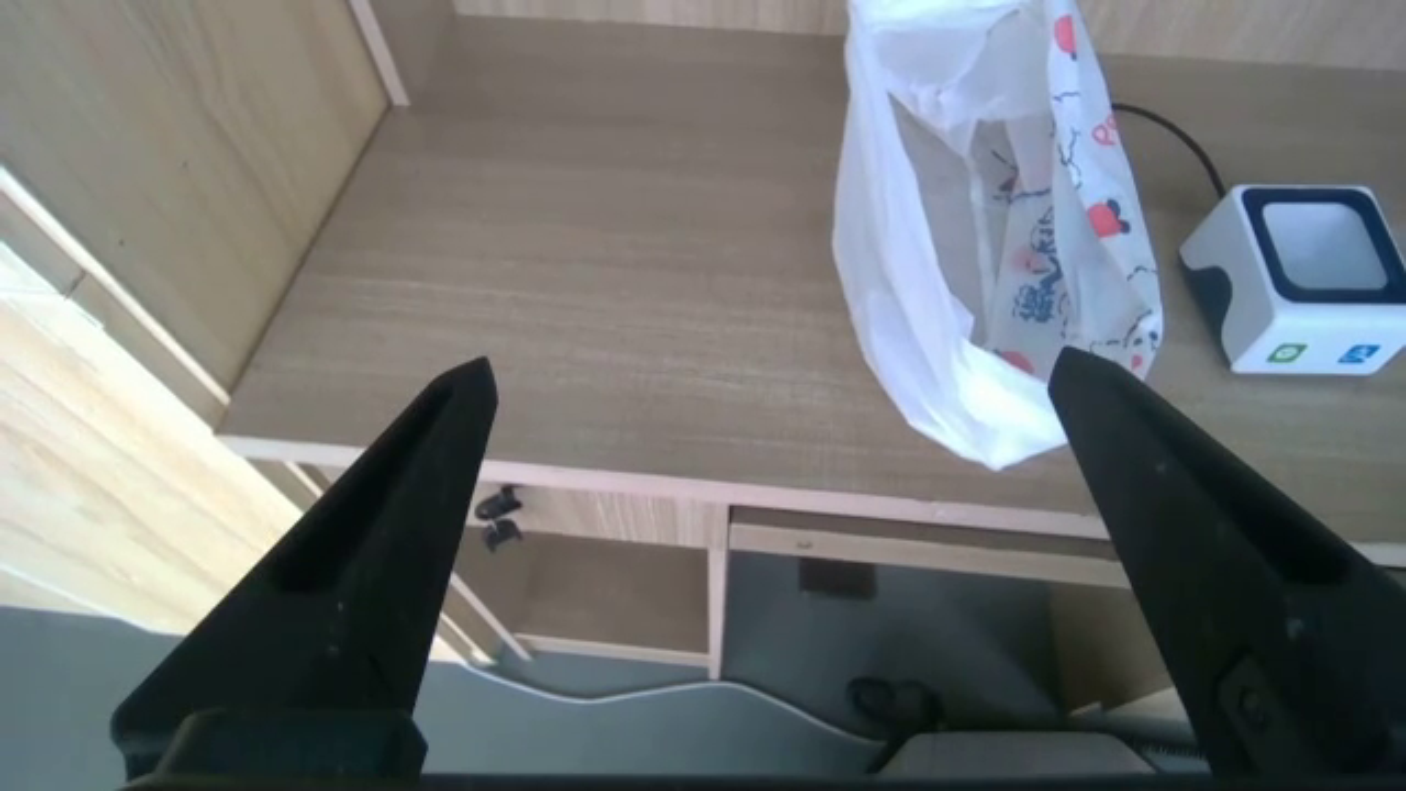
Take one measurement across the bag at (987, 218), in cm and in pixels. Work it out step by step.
Real size ≈ 20.0 cm
Edges: (836, 259), (1132, 179)
Apparent size = sqrt((1132 - 836)^2 + (259 - 179)^2) = 307 px
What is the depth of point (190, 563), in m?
0.725
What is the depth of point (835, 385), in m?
0.468
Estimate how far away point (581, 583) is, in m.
1.002
